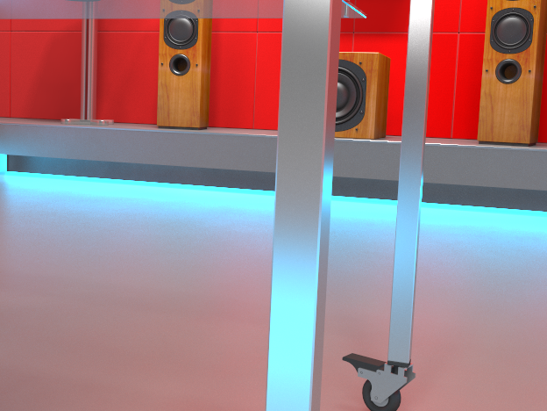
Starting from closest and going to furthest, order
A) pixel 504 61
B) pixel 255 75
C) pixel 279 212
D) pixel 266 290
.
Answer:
1. pixel 279 212
2. pixel 266 290
3. pixel 504 61
4. pixel 255 75

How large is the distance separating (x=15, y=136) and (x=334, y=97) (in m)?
3.41

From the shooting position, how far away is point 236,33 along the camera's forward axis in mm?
4039

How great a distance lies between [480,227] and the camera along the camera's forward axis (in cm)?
264

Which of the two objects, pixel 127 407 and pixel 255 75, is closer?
pixel 127 407

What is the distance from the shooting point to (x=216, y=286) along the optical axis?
1588 millimetres

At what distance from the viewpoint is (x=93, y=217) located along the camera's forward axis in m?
2.44

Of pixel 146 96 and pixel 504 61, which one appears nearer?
pixel 504 61

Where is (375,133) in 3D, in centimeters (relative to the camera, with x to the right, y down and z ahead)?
(43, -31, 332)

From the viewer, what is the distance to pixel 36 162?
3.78 m

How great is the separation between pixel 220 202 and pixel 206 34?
1.03m

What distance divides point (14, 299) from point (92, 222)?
95cm

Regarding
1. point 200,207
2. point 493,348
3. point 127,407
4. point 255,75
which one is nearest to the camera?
point 127,407

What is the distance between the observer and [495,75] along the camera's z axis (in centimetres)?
322

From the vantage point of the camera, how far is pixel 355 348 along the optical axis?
1230mm

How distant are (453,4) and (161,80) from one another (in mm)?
1425

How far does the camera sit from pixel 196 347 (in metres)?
1.19

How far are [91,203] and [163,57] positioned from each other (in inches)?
41.5

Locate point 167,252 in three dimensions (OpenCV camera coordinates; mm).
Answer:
(-263, 117, 1924)

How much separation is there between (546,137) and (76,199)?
2.18 metres

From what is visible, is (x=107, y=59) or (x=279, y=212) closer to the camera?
(x=279, y=212)

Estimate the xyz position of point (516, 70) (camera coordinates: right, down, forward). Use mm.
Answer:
(975, -542, 3196)

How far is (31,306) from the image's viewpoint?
4.48ft
